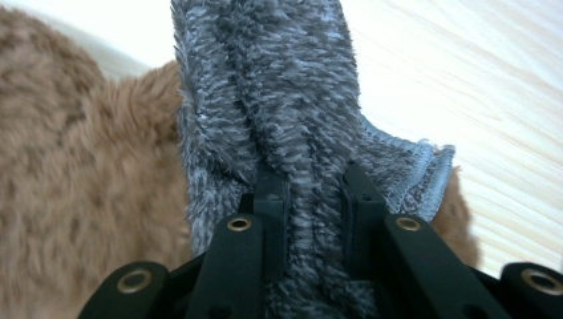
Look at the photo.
I need the actual distance from the grey fuzzy cloth at (x=292, y=133) to the spot at pixel (x=303, y=95), not the on-screen one. Give it in inches. Return JSON.
=> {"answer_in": 0.5}
How much distance separates the camera from the grey fuzzy cloth at (x=292, y=133), in inches? Return JSON.
=> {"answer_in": 3.6}
Tell me the distance from the camera to the spot at pixel (x=82, y=16). Give it in inches. Return JSON.
=> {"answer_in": 7.9}
Give the depth of the spot at pixel (x=392, y=265) relative to the camera. Give it in inches. Return JSON.
=> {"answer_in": 2.6}
the depth at the spot at pixel (x=239, y=235), in inches? Return JSON.
=> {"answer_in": 2.7}
At what distance from the camera does the spot at pixel (x=336, y=88) appear, in inches? Return JSON.
=> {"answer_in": 3.8}
